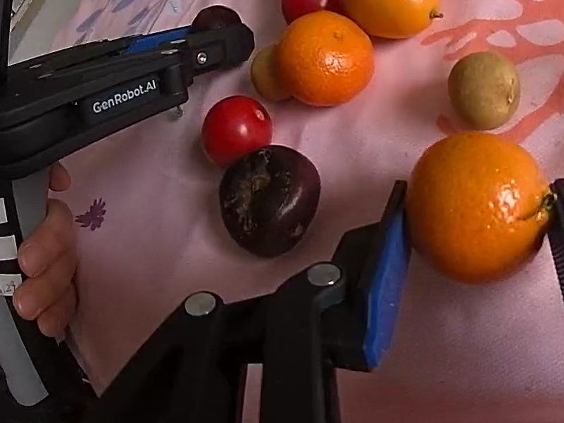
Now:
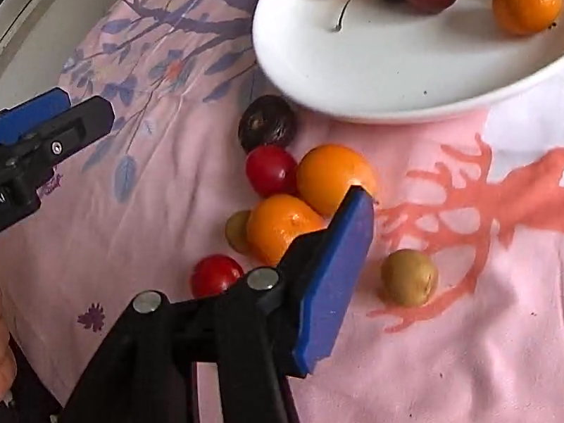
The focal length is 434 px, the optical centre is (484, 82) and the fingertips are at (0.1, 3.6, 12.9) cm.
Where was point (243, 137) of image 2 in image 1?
out of view
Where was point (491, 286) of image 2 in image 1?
out of view
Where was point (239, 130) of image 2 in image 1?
out of view
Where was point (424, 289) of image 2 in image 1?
[506, 96]
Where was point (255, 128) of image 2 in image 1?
out of view
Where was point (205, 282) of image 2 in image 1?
[219, 126]
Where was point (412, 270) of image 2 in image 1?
[489, 67]
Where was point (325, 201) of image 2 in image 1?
[377, 12]
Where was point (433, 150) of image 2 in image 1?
out of view
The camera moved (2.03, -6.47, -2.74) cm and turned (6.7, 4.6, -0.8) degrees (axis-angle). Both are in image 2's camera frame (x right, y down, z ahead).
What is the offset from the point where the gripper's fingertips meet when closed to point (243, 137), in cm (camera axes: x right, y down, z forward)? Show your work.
In image 1: out of view, so can't triangulate
Depth ≈ 22.8 cm
Right of the camera ≈ -14.3 cm
Down from the camera ≈ 3.2 cm
From the fingertips = (right, down, depth) - fingertips = (-14.3, 3.2, 22.8) - (0.1, 3.6, 12.9) = (-14.4, -0.4, 9.9) cm
Would the fingertips close on that exact spot? no
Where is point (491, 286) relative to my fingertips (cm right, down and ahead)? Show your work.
In image 1: out of view, so can't triangulate
Depth ≈ 17.3 cm
Right of the camera ≈ 0.3 cm
Down from the camera ≈ 8.8 cm
From the fingertips = (right, down, depth) - fingertips = (0.3, 8.8, 17.3) - (0.1, 3.6, 12.9) = (0.2, 5.2, 4.4) cm
Would the fingertips close on that exact spot? no
